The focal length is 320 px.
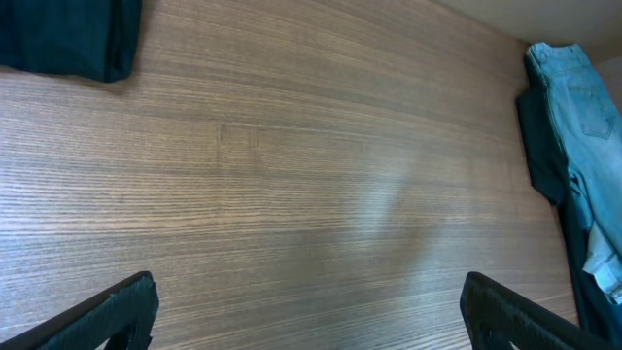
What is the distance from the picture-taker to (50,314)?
209 mm

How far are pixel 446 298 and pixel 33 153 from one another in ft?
1.424

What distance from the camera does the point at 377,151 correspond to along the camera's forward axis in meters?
0.390

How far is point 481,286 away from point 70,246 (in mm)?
259

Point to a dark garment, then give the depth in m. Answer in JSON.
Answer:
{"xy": [537, 146], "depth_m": 0.572}

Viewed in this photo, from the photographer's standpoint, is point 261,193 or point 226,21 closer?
point 261,193

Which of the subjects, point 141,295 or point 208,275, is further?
point 208,275

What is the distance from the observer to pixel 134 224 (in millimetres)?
245

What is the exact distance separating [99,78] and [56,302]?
164 millimetres

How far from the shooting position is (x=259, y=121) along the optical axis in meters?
0.322

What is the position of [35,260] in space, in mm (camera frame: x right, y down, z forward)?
(-188, 57, 212)

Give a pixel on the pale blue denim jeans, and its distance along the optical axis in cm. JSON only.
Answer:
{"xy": [575, 107], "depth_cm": 62.2}

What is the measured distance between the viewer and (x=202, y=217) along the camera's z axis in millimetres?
272

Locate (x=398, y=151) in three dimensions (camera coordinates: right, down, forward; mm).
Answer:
(113, -32, 408)

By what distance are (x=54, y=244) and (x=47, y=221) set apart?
0.017 m

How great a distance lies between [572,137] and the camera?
597 mm

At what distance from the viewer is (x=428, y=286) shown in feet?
1.232

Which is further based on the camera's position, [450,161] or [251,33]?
[450,161]

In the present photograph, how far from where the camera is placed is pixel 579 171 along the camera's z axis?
57.8cm
